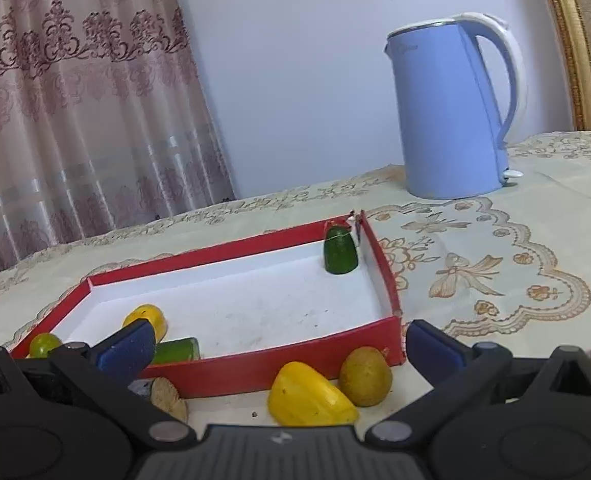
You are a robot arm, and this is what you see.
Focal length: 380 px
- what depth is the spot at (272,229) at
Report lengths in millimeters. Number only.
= 523
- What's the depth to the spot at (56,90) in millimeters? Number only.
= 938
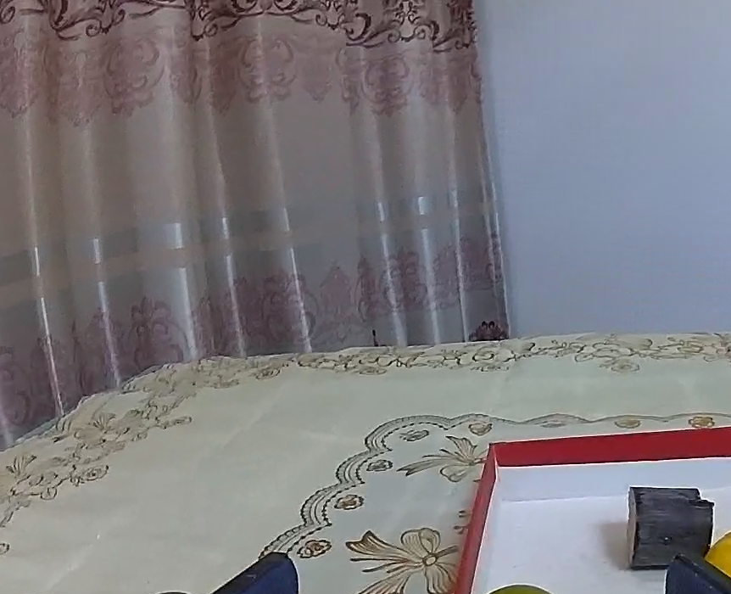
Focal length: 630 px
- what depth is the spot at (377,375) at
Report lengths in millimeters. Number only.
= 606
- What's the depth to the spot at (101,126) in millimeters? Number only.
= 894
